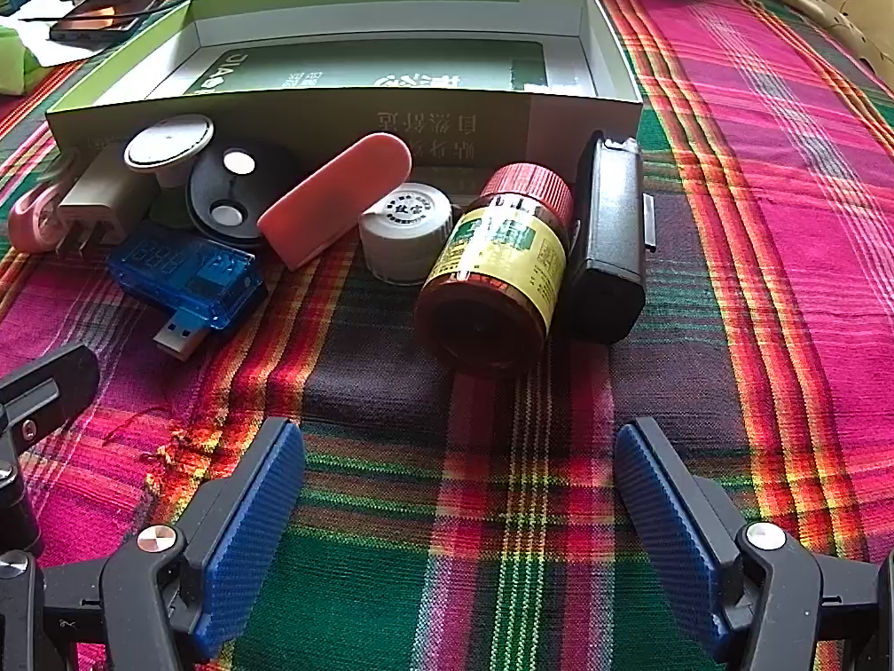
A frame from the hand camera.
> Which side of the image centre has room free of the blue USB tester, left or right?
right
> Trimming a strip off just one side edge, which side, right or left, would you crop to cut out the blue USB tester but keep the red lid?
left
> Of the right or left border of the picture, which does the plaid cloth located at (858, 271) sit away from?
left
